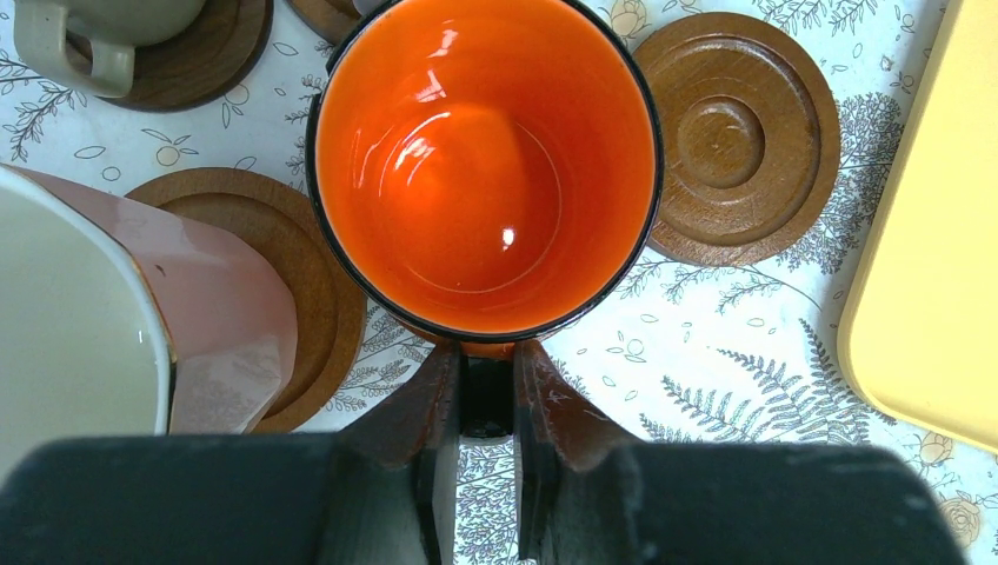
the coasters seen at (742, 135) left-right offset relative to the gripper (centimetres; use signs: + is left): -10.9
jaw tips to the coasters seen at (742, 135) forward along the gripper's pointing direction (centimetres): 11.4
